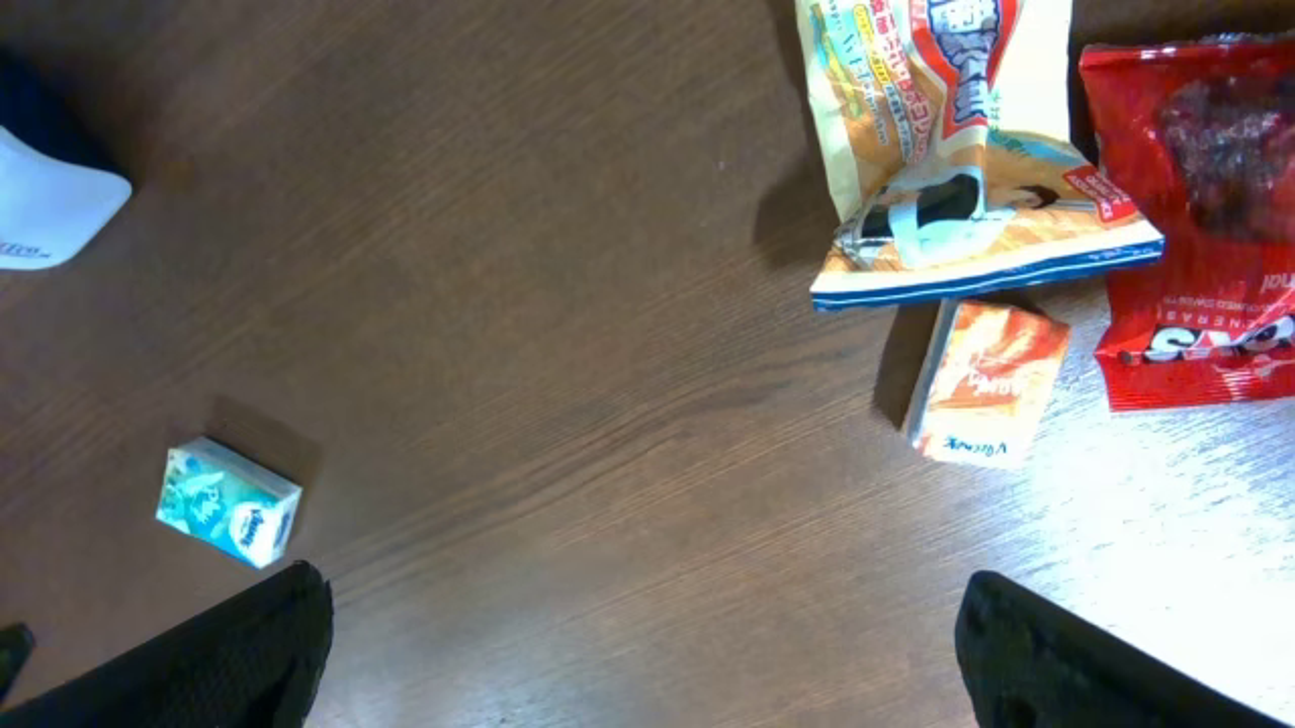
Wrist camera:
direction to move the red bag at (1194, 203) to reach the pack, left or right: left
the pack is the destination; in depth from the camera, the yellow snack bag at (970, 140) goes farther
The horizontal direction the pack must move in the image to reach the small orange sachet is right.
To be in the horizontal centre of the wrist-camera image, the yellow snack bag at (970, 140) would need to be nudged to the left.
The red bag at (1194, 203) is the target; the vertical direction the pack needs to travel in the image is up.
